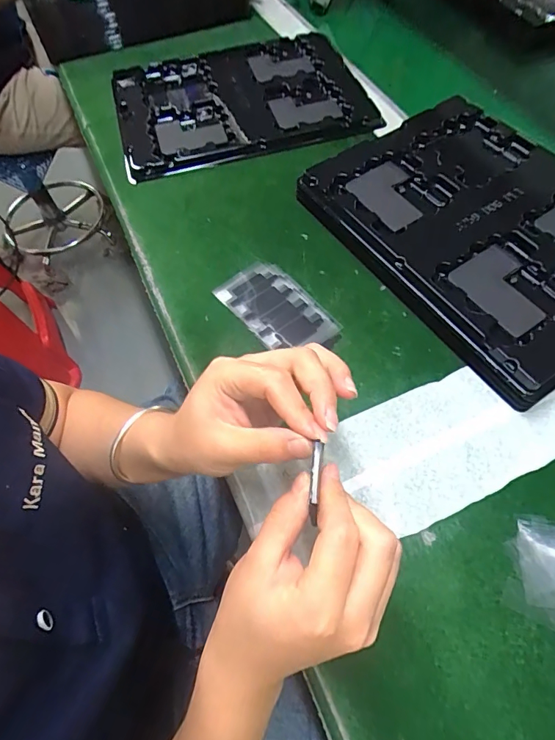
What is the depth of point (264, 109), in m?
0.53
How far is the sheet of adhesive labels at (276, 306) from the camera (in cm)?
38.2
